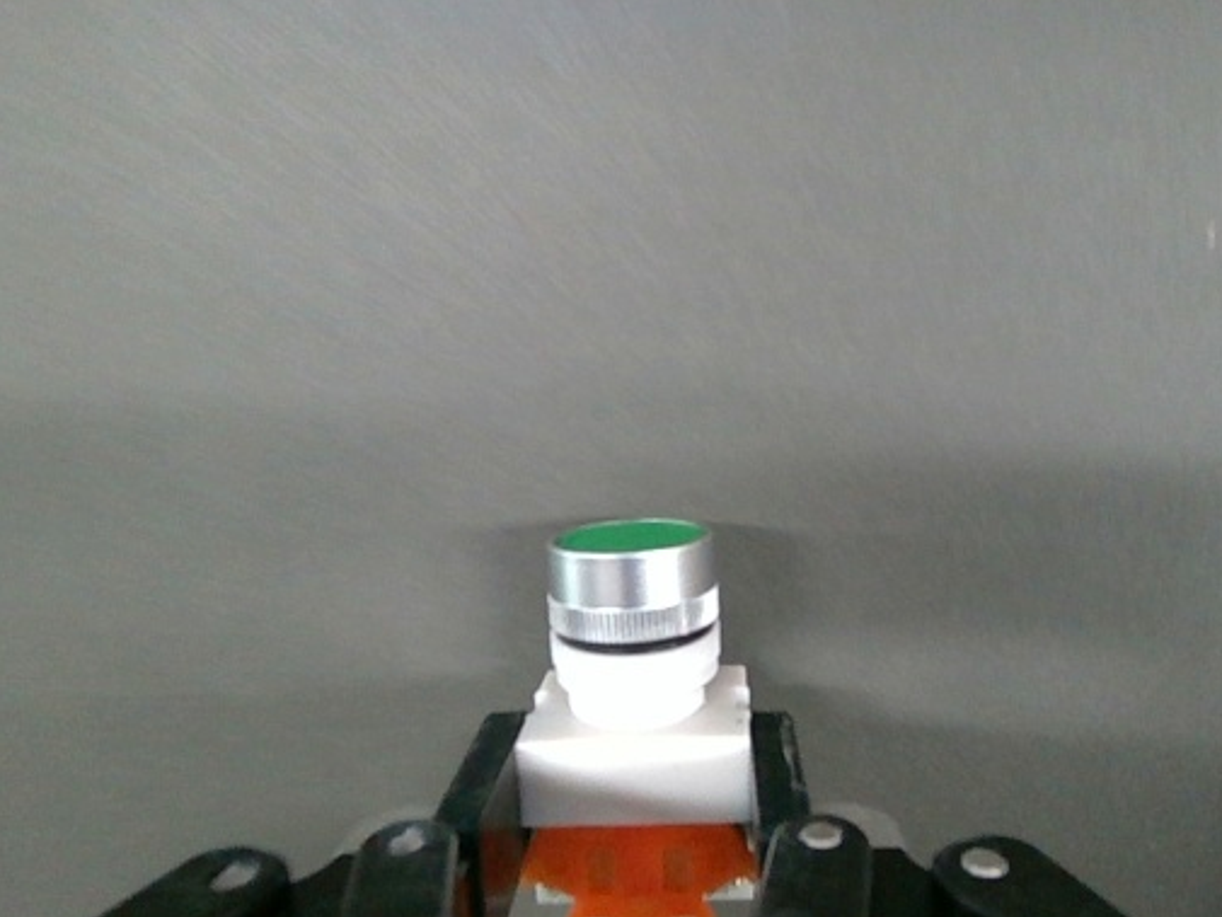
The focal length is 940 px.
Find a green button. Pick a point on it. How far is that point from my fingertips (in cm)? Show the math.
Where the fingertips would meet: pixel (640, 807), depth ≈ 16.4 cm
Green button: pixel (613, 538), depth ≈ 15.7 cm
Forward = object depth - fingertip depth = 15.7 - 16.4 = -0.7 cm
Right of the fingertips ≈ -0.4 cm
Down from the fingertips ≈ -4.8 cm
Total distance = √(forward² + right² + down²) = √((-0.7)² + (-0.4)² + (-4.8)²) = 4.9 cm
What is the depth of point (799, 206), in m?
0.17
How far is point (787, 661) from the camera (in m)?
0.18
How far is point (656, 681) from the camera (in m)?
0.15
